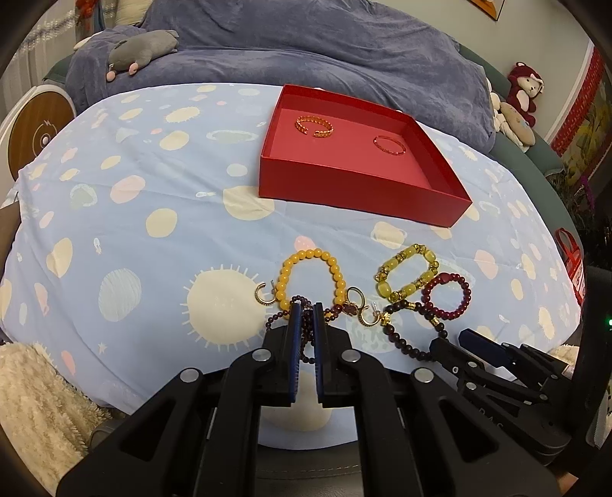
Range to point [241, 168]? No need to be exact. Say it as you would aloud. -> Two hundred fifty-one millimetres.
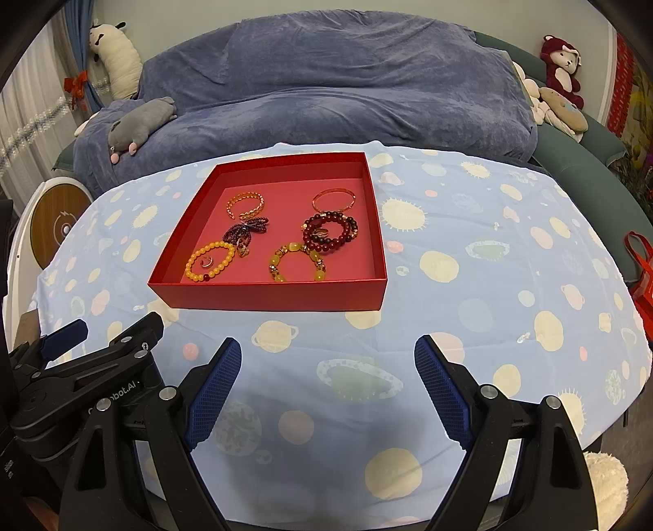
Range to point [366, 427]? No need to be exact. Say it as you would aloud. -> One hundred seventy-five millimetres.
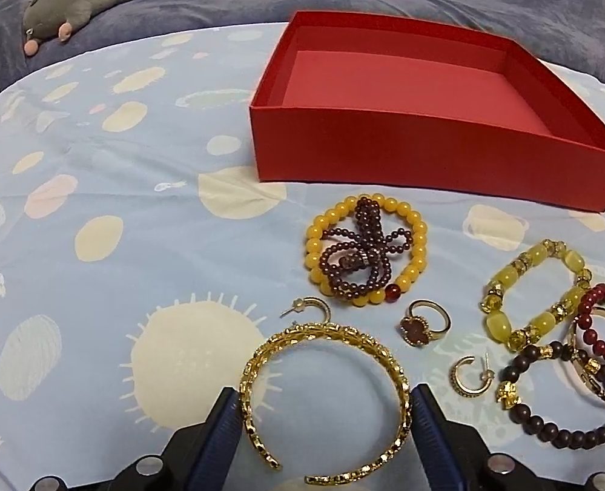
Range to point [151, 26]? No need to be exact. Say it as you would aloud. -> Seven hundred ninety-nine millimetres.
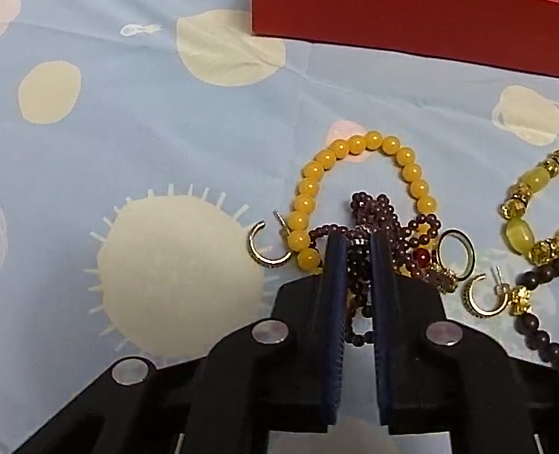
Range to point [545, 253]? No need to be exact. Say it as you would aloud. -> One hundred sixty-one millimetres.
